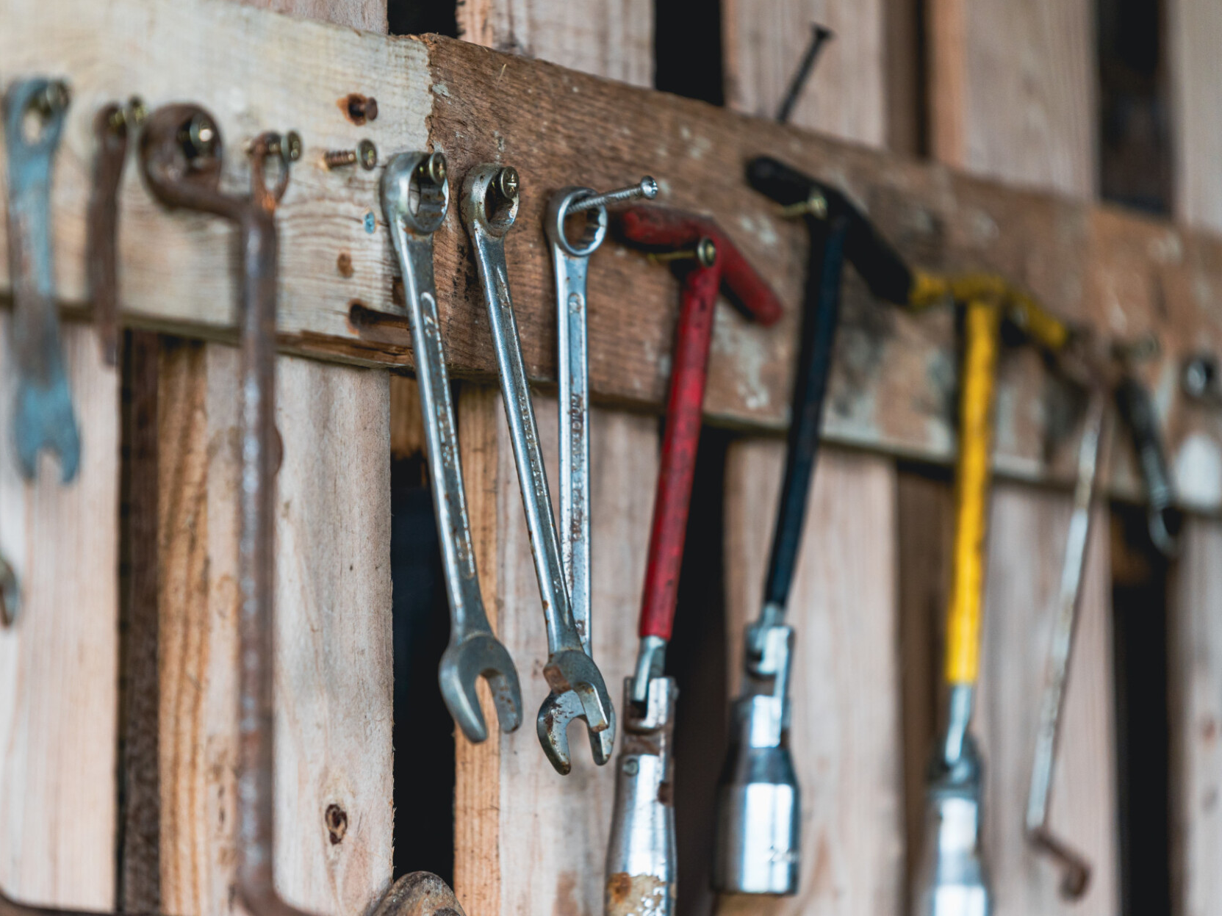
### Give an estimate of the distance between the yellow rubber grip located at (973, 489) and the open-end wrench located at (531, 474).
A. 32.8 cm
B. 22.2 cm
B

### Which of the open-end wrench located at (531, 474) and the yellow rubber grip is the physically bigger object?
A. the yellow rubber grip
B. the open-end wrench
B

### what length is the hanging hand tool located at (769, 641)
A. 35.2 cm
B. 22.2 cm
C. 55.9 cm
B

